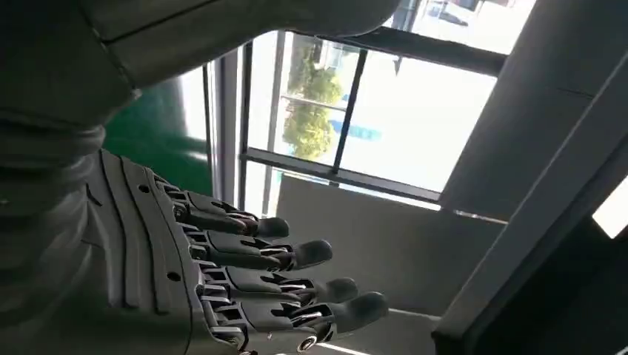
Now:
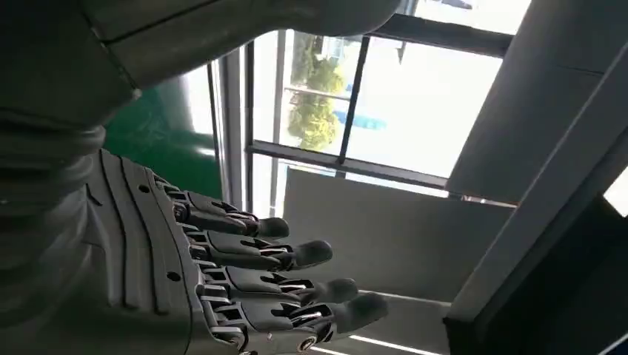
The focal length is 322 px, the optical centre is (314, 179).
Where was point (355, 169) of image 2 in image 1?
[348, 180]
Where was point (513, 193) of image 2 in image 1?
[504, 210]
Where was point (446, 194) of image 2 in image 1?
[439, 208]
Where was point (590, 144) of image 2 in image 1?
[580, 164]
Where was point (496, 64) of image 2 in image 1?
[490, 83]
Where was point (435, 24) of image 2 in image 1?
[432, 41]
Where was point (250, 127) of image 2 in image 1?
[245, 134]
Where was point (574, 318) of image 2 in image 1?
[561, 336]
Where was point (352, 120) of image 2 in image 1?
[348, 130]
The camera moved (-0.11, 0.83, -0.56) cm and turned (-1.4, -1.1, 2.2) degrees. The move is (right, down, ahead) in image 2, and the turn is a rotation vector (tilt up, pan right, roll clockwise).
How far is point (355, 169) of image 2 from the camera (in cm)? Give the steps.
Same point in image 1: (348, 180)
Lens distortion: small
Corrected for the turn = (348, 180) rotated by (1.4, 1.1, -2.2) degrees = (354, 171)
Disparity in y = 171 − 169 = 2 px, too small to triangulate
Depth by eye ≈ 352.6 cm
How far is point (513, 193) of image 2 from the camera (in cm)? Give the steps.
Same point in image 1: (504, 210)
Lens distortion: small
Corrected for the turn = (504, 210) rotated by (1.4, 1.1, -2.2) degrees = (513, 195)
Disparity in y = 195 − 193 = 2 px, too small to triangulate
Depth by eye ≈ 338.1 cm
